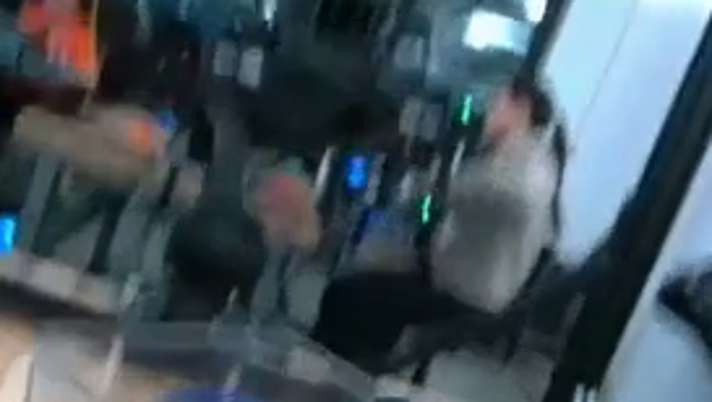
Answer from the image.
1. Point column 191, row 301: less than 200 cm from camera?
Yes
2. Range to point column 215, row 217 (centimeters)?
73.9
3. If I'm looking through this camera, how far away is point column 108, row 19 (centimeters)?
368.5
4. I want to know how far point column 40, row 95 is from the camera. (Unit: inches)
141.9
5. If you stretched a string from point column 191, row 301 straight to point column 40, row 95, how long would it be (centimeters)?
313.2
